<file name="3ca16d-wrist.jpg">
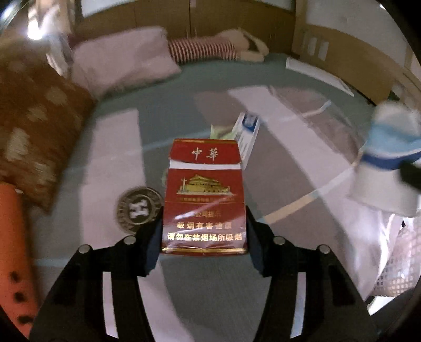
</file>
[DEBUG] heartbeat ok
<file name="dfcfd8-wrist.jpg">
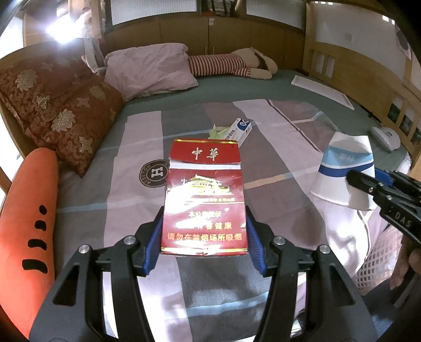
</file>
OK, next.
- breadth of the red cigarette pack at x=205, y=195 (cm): 5.6
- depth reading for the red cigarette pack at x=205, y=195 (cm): 11.1
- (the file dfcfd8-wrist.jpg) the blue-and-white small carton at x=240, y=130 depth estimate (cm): 41.3
